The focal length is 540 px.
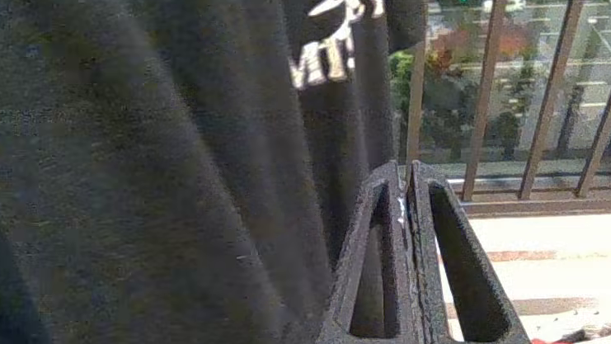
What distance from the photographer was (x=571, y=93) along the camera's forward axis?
1004 millimetres

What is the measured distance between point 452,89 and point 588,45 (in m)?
0.25

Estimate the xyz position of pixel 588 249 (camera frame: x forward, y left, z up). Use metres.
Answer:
(1.094, -0.599, -0.162)

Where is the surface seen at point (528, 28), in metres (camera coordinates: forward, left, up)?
(0.913, -0.384, 0.248)

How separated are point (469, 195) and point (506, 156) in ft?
0.38

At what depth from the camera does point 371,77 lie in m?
0.37

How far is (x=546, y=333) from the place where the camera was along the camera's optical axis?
918 mm

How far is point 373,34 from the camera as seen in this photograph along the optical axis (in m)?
0.36

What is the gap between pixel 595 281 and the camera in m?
1.21

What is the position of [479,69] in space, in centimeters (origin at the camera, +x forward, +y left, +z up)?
(97.2, -31.6, 18.7)

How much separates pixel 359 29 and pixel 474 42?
66.2 centimetres

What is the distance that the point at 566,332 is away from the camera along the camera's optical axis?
36.47 inches

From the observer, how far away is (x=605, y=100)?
101.3 centimetres

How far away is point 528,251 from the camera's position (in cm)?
110.7

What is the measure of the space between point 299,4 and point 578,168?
104.3cm

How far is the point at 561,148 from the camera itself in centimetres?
110.1

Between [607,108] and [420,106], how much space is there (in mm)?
362

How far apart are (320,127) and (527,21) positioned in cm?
72.0
